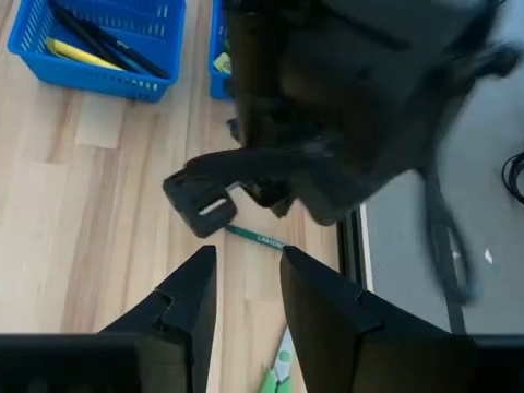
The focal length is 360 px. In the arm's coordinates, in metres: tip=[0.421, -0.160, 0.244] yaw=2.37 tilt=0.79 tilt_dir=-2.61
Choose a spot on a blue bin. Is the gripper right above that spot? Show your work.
Blue bin: at (145, 22)
Spot straight below the gripper: (161, 316)
Error right in the picture: about -0.043 m
Error up in the picture: about 0.317 m
Picture right, in the arm's axes = (cos(yaw), sin(yaw)) = (cos(2.37), sin(2.37)) = (-0.717, 0.697)
Picture up, in the arm's axes = (-sin(yaw), cos(yaw)) = (-0.697, -0.717)
Move = error right * picture right + error up * picture up = -0.043 * (-0.717, 0.697) + 0.317 * (-0.697, -0.717) = (-0.190, -0.257) m
Goal = tip + move = (0.421, -0.160) + (-0.190, -0.257) = (0.231, -0.417) m
Distance to move = sqrt((-0.190)^2 + (-0.257)^2) = 0.320 m
Lined up (within 0.02 m)? 0.320 >= 0.02, so no
